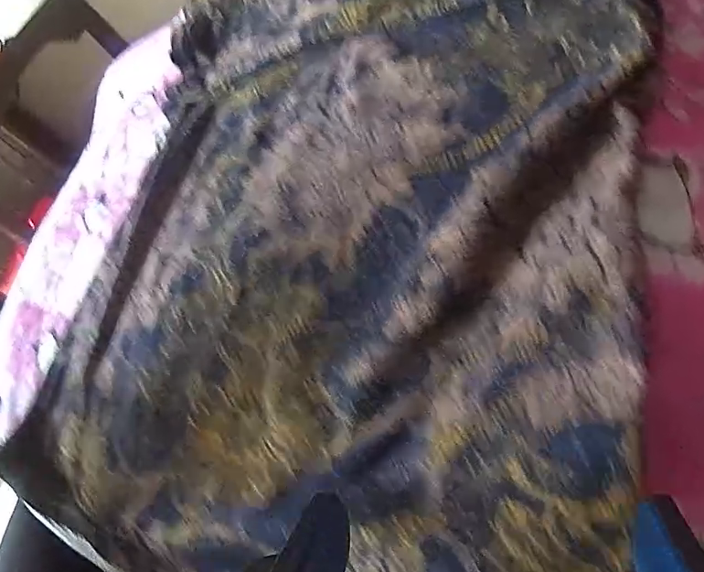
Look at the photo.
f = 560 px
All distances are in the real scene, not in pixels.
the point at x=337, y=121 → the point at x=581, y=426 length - 9 inches
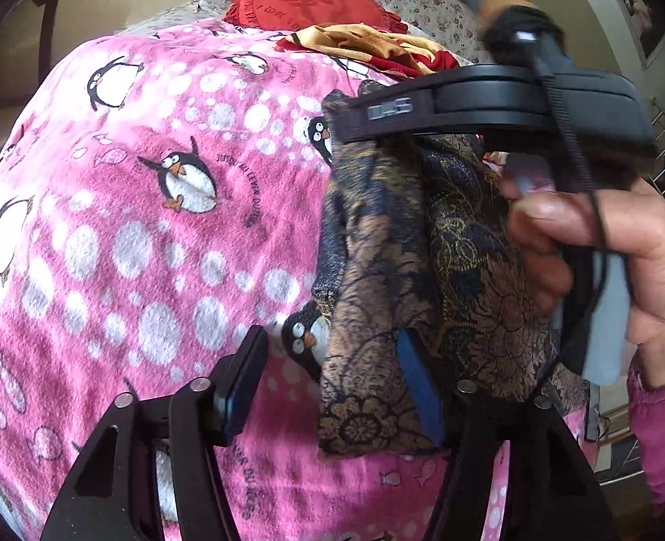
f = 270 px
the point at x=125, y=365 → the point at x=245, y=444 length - 2 inches
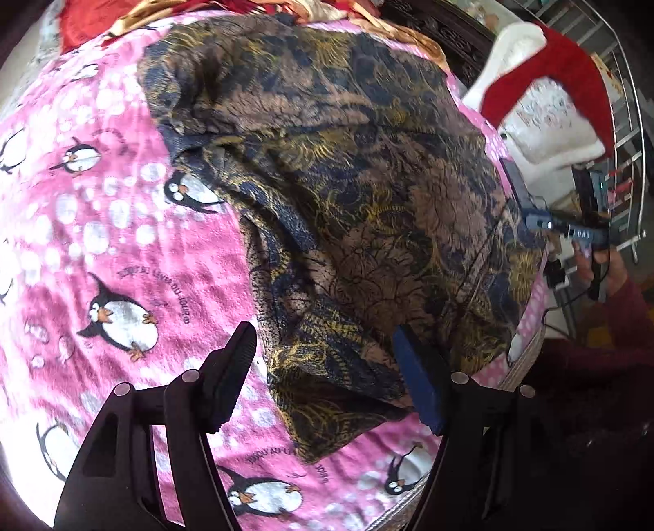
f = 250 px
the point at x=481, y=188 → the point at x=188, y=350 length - 15 inches
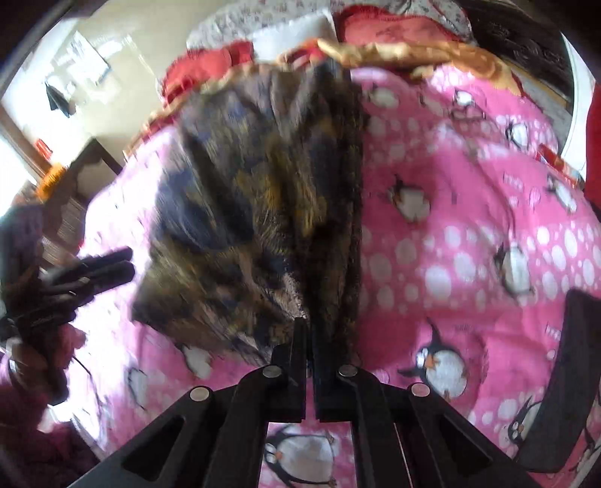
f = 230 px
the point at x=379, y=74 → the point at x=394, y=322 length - 11 inches
